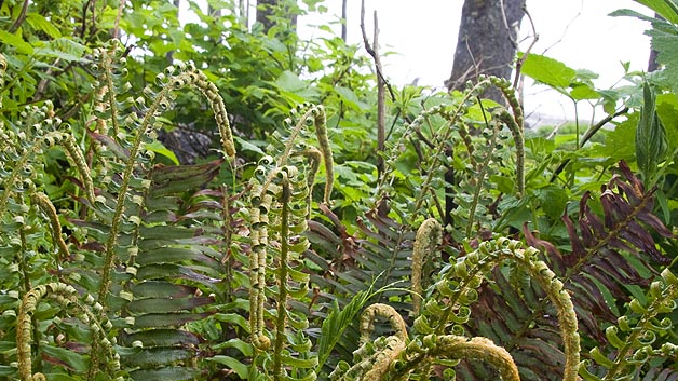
Please tell me the depth of the twig @ x=585, y=139 as seen from the camera.
A) 5 feet
B) 8 feet
C) 12 feet
Answer:
B
